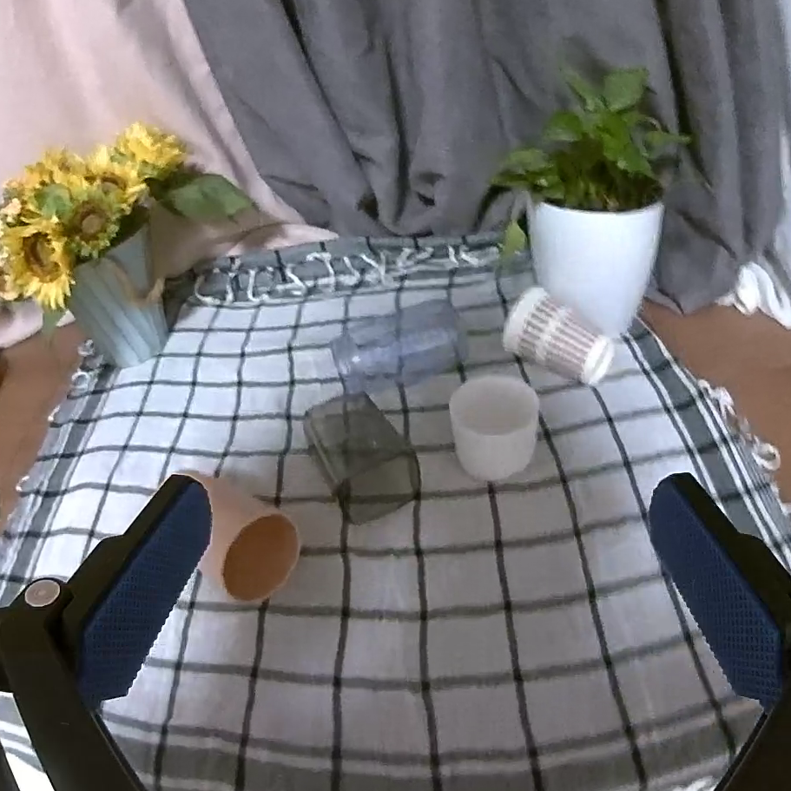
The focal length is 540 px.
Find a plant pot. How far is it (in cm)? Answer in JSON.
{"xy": [592, 259], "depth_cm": 48.8}
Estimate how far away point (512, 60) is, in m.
0.59
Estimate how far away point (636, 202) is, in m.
0.49
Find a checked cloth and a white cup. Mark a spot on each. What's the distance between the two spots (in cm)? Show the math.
Checked cloth: at (486, 655), depth ~ 29.6 cm
White cup: at (496, 408), depth ~ 40.4 cm
Gap in the image plane ~ 14.9 cm
Depth gap = 40.4 - 29.6 = 10.8 cm
Distance = sqrt(gap in the image plane**2 + depth gap**2) = sqrt(14.9**2 + 10.8**2) = 18.4 cm
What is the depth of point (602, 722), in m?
0.24
